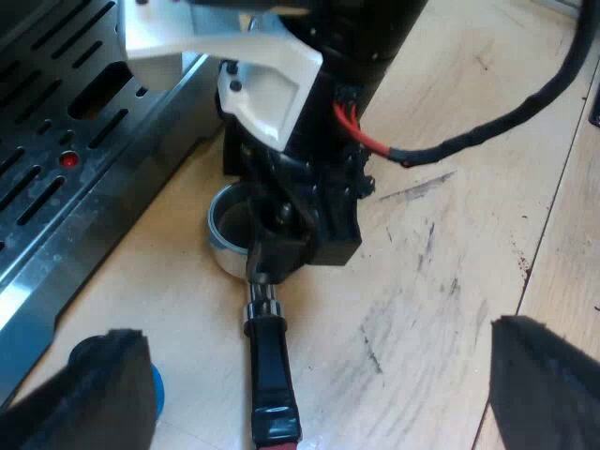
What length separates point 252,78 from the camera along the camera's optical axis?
0.24 m

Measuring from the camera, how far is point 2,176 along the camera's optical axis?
0.31 m

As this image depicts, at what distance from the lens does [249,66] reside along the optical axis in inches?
9.42

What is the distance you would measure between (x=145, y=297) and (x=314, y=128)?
164mm

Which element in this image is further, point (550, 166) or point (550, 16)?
point (550, 16)

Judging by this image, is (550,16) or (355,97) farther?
(550,16)

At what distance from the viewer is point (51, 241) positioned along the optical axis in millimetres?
301

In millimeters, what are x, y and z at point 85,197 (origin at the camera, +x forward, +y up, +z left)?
(318, 23, 123)

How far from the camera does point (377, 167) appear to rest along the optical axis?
0.43 metres

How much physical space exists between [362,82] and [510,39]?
1.180ft

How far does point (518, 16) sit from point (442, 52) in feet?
0.34

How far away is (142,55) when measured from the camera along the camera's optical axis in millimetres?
210

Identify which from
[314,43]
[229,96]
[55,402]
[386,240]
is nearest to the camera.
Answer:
[55,402]

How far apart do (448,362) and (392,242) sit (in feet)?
0.29

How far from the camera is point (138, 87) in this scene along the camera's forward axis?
0.36 metres

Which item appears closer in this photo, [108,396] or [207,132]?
[108,396]

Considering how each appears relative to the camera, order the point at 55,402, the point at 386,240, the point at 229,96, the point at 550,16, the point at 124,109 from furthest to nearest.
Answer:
the point at 550,16 → the point at 386,240 → the point at 124,109 → the point at 229,96 → the point at 55,402

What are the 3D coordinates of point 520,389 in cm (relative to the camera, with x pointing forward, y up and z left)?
(10.6, -2.8, -3.9)

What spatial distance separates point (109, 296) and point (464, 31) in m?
0.39

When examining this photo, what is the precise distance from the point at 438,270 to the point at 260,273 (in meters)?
0.14

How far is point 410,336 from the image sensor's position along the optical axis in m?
0.36

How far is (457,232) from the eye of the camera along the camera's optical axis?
1.332 ft

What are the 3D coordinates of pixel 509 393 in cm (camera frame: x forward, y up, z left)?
(11.1, -3.0, -3.9)
